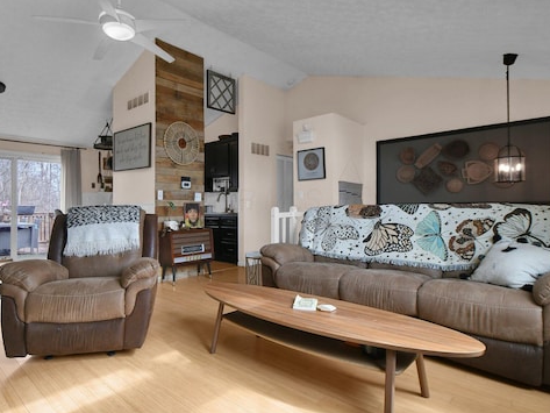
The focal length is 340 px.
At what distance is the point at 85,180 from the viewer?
647cm

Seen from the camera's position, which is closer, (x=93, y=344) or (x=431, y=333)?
(x=431, y=333)

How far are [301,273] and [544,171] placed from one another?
314 cm

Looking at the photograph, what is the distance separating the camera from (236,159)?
5698mm

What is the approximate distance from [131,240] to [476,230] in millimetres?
2735

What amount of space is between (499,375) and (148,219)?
8.54ft

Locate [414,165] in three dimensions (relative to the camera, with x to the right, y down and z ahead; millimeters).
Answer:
(1886, -563, 4778)

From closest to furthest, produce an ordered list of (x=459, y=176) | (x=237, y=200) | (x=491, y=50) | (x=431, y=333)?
1. (x=431, y=333)
2. (x=491, y=50)
3. (x=459, y=176)
4. (x=237, y=200)

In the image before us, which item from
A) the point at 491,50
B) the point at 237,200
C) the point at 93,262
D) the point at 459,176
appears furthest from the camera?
the point at 237,200

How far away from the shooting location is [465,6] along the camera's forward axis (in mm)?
2405

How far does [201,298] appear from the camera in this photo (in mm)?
3551

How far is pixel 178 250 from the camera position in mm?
4253

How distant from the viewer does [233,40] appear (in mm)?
4393

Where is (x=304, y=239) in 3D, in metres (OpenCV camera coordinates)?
(0.28, 0.33, 3.52)

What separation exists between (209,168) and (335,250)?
11.9ft

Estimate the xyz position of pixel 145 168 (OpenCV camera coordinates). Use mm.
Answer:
(-1747, -518, 4379)

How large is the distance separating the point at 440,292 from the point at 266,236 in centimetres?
370

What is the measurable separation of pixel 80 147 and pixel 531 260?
22.8 feet

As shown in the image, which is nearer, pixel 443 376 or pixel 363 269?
pixel 443 376

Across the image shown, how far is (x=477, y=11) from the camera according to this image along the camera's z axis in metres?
2.45

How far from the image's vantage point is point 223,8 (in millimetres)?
3265

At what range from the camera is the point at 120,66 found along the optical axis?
4553 mm

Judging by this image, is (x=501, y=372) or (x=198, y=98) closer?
(x=501, y=372)
